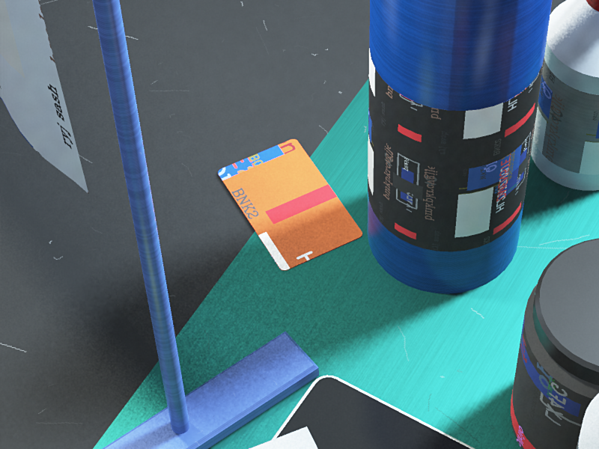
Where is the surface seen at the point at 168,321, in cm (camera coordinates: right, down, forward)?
(-6.2, 4.6, 72.9)

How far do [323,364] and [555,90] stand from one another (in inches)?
7.93

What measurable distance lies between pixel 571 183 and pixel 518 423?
0.180 meters

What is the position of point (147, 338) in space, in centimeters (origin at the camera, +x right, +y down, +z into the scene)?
(-8.5, 6.4, 86.3)

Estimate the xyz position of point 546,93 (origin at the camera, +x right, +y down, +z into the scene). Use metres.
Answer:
(0.140, -0.074, 0.880)

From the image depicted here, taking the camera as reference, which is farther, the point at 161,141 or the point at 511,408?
the point at 161,141

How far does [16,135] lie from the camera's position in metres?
0.958

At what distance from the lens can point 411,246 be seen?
0.848 metres

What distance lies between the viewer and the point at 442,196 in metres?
0.805

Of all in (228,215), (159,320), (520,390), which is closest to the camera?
(159,320)

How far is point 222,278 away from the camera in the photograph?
2.905 feet

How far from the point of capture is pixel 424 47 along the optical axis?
0.724 metres

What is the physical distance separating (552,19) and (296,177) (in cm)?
18.0

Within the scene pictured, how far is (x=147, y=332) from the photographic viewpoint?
34.09 inches

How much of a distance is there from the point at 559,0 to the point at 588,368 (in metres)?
0.373

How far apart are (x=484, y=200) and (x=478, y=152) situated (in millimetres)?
41

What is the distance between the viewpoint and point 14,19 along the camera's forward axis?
722 millimetres

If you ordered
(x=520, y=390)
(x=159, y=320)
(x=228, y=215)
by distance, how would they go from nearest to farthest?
1. (x=159, y=320)
2. (x=520, y=390)
3. (x=228, y=215)

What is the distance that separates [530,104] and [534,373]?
0.136 m

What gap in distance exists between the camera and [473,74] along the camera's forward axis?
732 mm

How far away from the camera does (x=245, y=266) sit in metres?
0.890

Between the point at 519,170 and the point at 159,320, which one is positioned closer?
the point at 159,320
